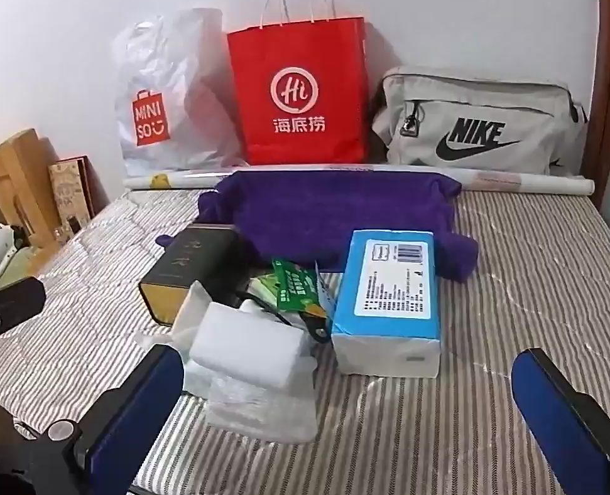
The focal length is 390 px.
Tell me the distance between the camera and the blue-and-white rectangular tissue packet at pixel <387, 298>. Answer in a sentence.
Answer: That's 33.0 centimetres.
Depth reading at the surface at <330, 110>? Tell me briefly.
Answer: Close to 64.6 centimetres.
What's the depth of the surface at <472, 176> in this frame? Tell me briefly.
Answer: Maybe 57.7 centimetres.
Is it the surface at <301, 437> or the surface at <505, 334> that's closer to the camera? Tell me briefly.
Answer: The surface at <301, 437>, it seems.
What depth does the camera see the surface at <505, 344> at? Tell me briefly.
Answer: Depth: 33.7 centimetres.
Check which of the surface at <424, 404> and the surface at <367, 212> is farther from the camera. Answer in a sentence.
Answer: That's the surface at <367, 212>.
